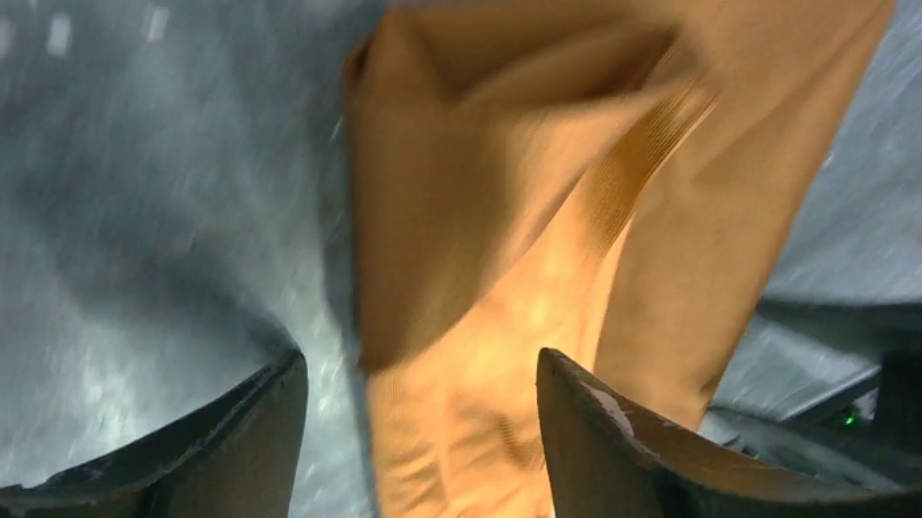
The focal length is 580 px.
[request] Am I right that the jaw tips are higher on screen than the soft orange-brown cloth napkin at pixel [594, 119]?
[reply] No.
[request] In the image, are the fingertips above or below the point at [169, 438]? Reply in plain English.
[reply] The fingertips appear above the point at [169, 438] in the image.
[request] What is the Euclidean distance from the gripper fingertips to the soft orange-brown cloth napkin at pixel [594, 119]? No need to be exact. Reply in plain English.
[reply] I'd put it at 7 centimetres.
